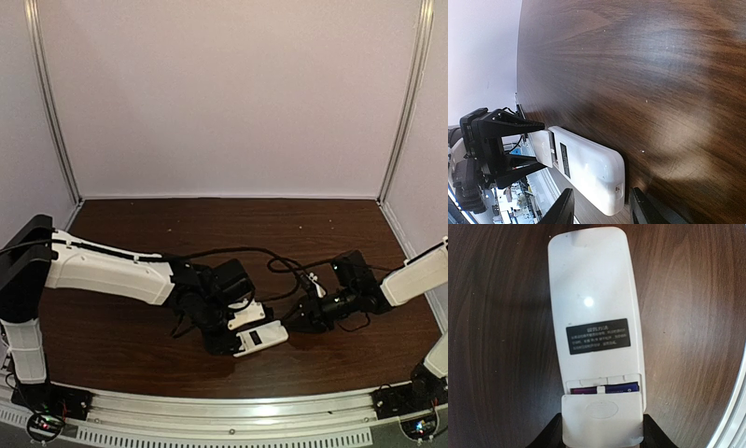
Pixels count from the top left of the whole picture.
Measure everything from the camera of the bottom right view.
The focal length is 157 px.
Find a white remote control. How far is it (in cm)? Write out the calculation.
Location: (592, 293)
Endpoints: (555, 342), (641, 335)
Apparent size = sqrt((641 - 555)^2 + (342 - 335)^2) = 86 px
Physical size: about 5.2 cm
Depth = focal length * physical size / apparent size = 157 * 5.2 / 86 = 9.5 cm
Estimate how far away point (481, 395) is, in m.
0.12
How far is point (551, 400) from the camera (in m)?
0.12
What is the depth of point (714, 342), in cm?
10.8
